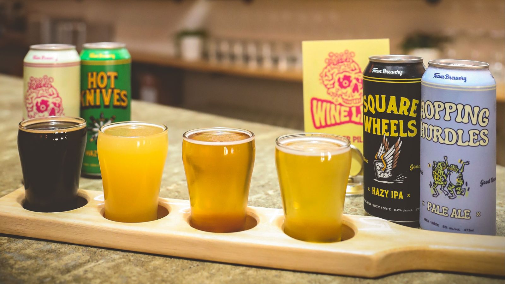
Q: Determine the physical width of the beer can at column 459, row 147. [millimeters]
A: 65 millimeters
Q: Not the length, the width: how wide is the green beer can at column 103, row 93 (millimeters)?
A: 57 millimeters
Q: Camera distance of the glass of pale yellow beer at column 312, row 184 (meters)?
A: 0.664 meters
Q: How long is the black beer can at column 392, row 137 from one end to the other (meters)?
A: 0.154 meters
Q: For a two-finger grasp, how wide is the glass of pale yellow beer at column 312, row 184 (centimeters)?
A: 5.9 centimeters
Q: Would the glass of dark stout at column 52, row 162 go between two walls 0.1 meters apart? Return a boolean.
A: True
